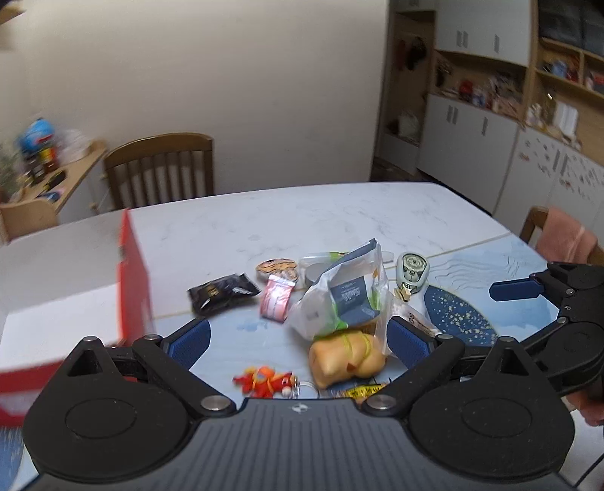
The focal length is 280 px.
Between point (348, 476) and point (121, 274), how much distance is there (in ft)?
0.768

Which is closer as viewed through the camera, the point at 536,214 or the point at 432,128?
the point at 536,214

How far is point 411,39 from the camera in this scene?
233.0cm

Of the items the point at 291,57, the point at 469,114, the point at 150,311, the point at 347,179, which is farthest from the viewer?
the point at 469,114

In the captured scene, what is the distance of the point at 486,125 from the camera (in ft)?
5.664

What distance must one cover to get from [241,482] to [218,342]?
0.886ft

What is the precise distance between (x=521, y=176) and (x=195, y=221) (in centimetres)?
217.0

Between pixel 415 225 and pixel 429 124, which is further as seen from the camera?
pixel 429 124

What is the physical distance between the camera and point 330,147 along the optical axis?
4.341 ft

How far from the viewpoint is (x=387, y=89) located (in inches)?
108.09

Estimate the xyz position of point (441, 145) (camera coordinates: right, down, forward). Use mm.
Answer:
(1309, -967, 2237)

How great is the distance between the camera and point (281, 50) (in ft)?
3.181

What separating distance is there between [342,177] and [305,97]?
0.478m

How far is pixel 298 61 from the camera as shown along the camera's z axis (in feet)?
3.352

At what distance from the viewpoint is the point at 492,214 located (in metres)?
1.885

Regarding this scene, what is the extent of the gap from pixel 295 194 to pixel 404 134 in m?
2.713

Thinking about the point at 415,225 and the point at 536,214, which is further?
the point at 536,214

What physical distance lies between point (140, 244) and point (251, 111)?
0.883 meters

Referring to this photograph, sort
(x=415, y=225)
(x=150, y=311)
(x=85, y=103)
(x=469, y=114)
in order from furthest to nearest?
(x=469, y=114) → (x=85, y=103) → (x=415, y=225) → (x=150, y=311)

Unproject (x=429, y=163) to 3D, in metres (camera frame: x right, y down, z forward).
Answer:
(1.265, -0.846, 2.440)

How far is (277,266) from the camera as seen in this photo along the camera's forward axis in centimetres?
35.3

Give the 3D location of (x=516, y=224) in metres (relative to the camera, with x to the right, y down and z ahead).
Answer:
(1.659, -0.203, 1.681)

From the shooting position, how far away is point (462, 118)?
6.316ft
